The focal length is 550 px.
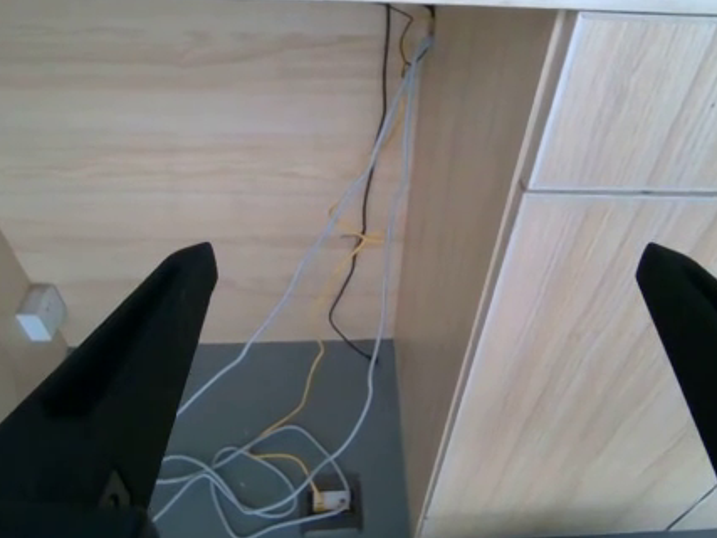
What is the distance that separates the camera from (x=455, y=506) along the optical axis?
792 millimetres

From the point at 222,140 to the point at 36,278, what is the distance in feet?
1.729

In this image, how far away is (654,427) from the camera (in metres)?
0.627

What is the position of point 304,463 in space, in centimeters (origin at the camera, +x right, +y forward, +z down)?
(-10.3, 111.4, 38.5)

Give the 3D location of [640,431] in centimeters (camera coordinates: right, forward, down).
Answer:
(32.7, 63.4, 18.9)

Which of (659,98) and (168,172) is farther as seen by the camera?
(168,172)

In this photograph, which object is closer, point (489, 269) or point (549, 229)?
point (549, 229)

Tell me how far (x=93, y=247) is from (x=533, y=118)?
970mm

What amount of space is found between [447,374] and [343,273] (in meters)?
0.542

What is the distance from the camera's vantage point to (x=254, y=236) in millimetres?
1087

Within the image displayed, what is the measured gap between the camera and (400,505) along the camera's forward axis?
105.7 centimetres

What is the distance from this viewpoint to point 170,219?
105.9 centimetres

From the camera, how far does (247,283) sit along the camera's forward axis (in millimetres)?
1174

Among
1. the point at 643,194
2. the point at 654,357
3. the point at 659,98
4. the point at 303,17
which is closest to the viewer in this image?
the point at 659,98

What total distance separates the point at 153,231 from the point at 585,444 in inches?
32.36

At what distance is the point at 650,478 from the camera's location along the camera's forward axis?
0.724 metres

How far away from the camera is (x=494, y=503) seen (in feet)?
2.581

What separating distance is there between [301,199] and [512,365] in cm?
58.3

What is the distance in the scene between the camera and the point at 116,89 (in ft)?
2.900

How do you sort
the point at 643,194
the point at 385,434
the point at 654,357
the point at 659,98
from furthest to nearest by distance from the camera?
the point at 385,434
the point at 654,357
the point at 643,194
the point at 659,98

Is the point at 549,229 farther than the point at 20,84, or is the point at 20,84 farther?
the point at 20,84

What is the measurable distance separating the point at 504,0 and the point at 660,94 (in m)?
0.119

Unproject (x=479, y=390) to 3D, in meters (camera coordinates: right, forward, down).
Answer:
(0.125, 0.574, 0.127)
